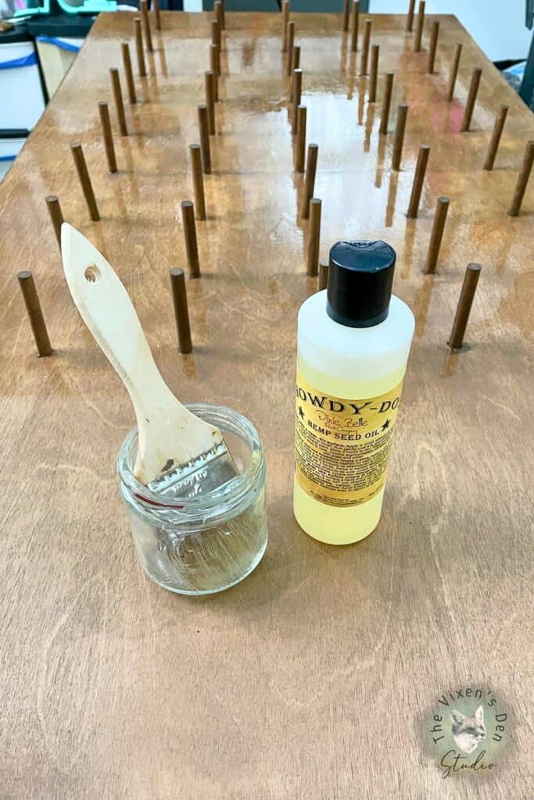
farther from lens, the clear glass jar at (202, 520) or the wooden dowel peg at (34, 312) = the wooden dowel peg
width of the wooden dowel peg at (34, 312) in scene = 0.4in
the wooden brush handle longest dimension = 5.3in
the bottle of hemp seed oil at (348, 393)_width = 1.9in
